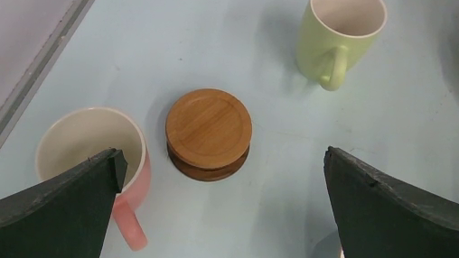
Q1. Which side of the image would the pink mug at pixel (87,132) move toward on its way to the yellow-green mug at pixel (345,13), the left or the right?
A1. right

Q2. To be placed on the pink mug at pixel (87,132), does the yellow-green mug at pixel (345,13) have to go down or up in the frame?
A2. down

